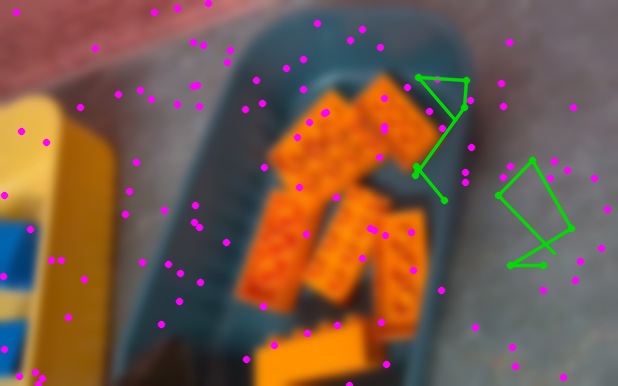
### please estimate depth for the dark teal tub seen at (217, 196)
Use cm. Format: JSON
{"result_cm": 33.0}

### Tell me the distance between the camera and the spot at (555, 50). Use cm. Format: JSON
{"result_cm": 28.5}

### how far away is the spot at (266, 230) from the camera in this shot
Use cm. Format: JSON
{"result_cm": 33.2}

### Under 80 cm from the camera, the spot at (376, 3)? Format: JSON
{"result": true}

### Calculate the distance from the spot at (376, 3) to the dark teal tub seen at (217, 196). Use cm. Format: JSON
{"result_cm": 18.3}

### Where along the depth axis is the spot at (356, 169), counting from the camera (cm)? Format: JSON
{"result_cm": 31.3}

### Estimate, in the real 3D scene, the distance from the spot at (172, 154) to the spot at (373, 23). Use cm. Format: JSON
{"result_cm": 20.9}

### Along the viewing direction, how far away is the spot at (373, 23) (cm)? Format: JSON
{"result_cm": 29.4}

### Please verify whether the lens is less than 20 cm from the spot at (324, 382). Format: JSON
{"result": false}

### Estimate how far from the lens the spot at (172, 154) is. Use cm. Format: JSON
{"result_cm": 42.6}

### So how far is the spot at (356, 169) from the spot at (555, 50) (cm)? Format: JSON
{"result_cm": 15.2}

